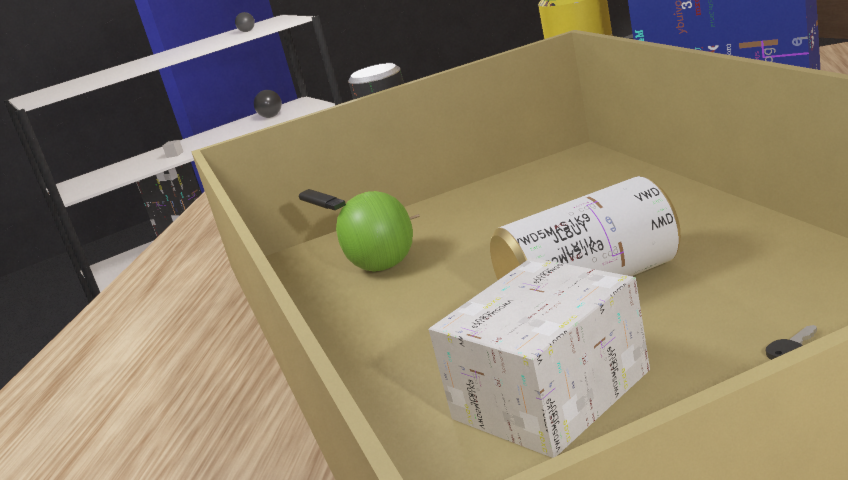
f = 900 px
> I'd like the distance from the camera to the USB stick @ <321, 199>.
75.9 cm.
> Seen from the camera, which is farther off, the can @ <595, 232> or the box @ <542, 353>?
The can.
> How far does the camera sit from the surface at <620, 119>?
87.6 cm.
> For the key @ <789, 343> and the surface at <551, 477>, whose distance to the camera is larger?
The key @ <789, 343>.
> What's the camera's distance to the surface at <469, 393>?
51.7 cm.
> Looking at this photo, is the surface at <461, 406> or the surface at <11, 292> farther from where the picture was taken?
The surface at <11, 292>.
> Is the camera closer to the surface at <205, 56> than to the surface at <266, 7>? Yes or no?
Yes.
